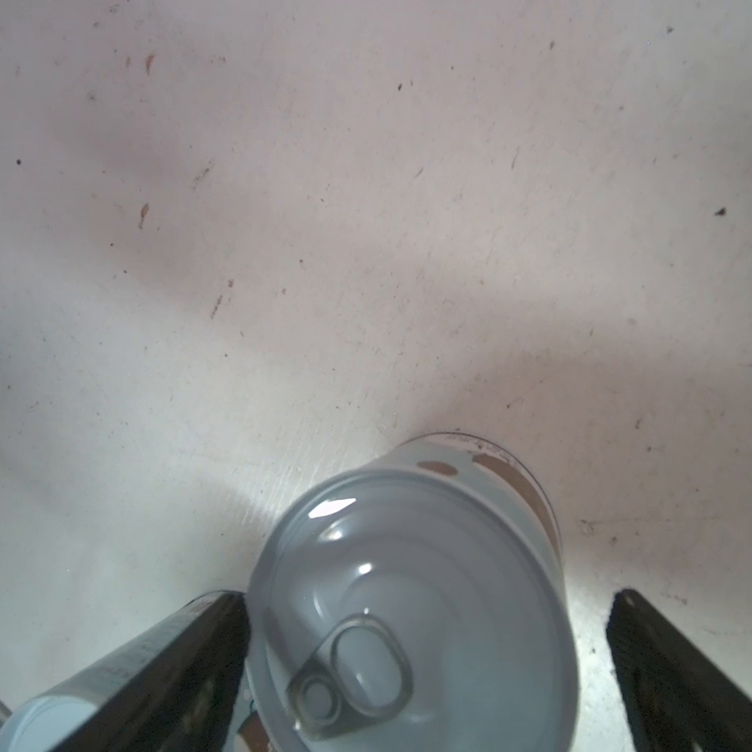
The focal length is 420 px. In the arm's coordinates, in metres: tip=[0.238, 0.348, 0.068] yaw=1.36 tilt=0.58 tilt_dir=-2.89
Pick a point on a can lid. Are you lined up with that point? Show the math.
Can lid: pixel (413, 646)
Going straight down, the gripper lands at: (423, 614)
Error right in the picture ~ -0.002 m
Error up in the picture ~ -0.006 m
Picture right, in the arm's axes = (cos(yaw), sin(yaw)) = (cos(1.36), sin(1.36)) = (0.209, 0.978)
Picture up, in the arm's axes = (-sin(yaw), cos(yaw)) = (-0.978, 0.209)
Move = error right * picture right + error up * picture up = -0.002 * (0.209, 0.978) + (-0.006) * (-0.978, 0.209) = (0.005, -0.003) m
Goal = tip + move = (0.238, 0.348) + (0.005, -0.003) = (0.243, 0.345) m
Length of the move = sqrt(0.005**2 + (-0.003)**2) = 0.006 m
Lined up (within 0.02 m)? 0.006 < 0.02, so yes
